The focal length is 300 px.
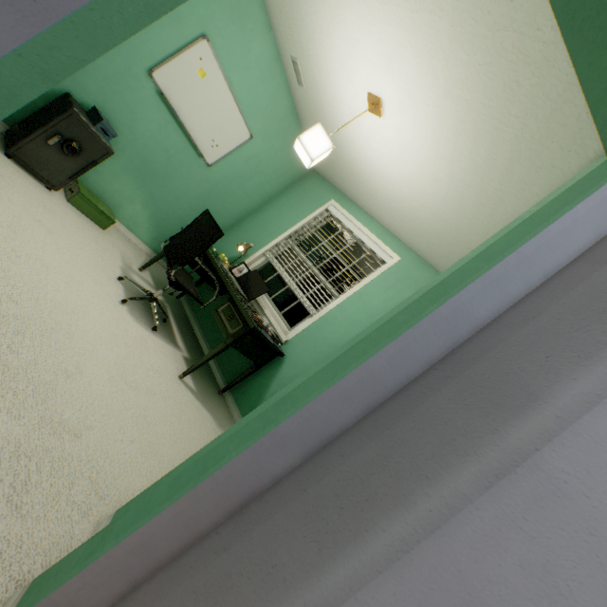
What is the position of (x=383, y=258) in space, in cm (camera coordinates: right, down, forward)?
(88, -50, 334)

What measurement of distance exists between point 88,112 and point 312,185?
253 cm

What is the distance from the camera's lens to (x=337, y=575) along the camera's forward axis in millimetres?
490

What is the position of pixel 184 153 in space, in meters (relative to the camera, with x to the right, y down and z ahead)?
(-1.29, -1.62, 3.28)

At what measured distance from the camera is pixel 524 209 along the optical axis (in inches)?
69.4

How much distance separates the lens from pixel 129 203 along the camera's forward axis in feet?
10.9

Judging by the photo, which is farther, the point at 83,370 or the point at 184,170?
the point at 184,170

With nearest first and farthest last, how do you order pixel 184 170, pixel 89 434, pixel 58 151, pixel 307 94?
pixel 89 434 < pixel 58 151 < pixel 307 94 < pixel 184 170

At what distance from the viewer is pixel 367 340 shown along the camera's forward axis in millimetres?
841

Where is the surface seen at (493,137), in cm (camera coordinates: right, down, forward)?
(103, -90, 165)

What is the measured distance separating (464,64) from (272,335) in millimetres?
2361

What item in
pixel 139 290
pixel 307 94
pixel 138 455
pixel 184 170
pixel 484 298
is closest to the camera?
pixel 484 298

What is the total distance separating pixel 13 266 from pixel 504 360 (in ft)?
7.30

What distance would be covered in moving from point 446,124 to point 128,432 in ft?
8.33

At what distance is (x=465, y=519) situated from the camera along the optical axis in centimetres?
46

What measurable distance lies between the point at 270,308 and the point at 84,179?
224 cm

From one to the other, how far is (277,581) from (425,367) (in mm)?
548

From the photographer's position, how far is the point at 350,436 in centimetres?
74

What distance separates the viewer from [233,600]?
0.56m

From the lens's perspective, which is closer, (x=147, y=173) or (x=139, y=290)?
(x=139, y=290)

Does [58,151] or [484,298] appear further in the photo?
[58,151]

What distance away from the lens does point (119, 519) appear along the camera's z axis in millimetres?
819

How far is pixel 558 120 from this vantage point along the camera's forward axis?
134cm
